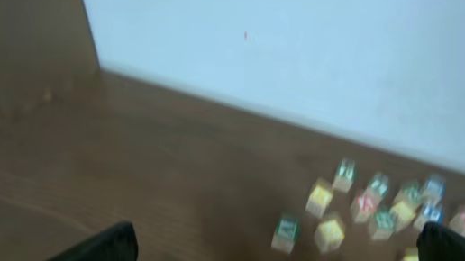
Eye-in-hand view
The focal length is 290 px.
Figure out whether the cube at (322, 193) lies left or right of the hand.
Right.
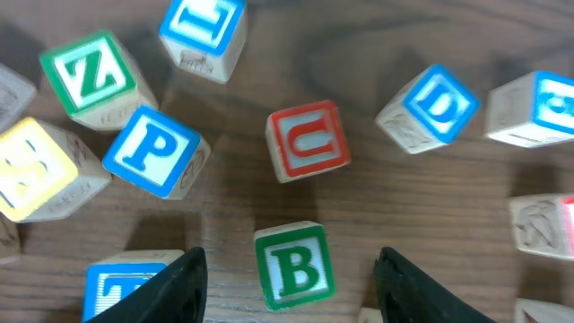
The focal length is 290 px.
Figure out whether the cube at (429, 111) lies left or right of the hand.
Right.
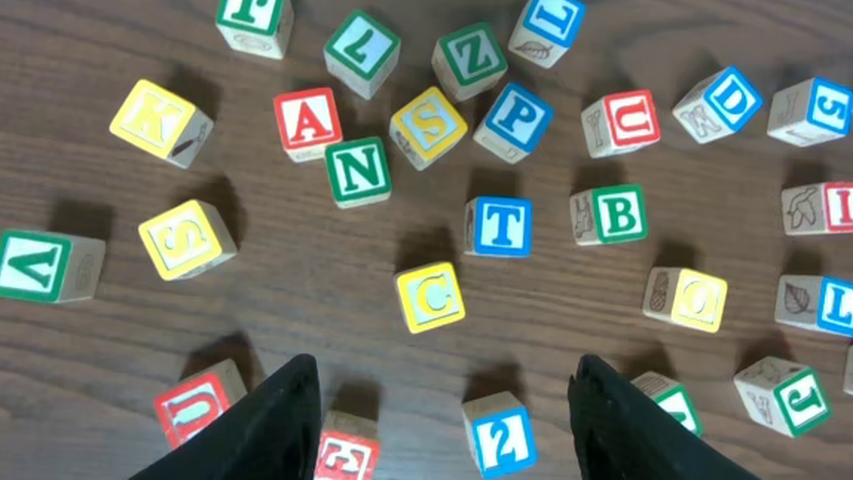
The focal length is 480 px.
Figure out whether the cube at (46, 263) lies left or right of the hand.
Left.
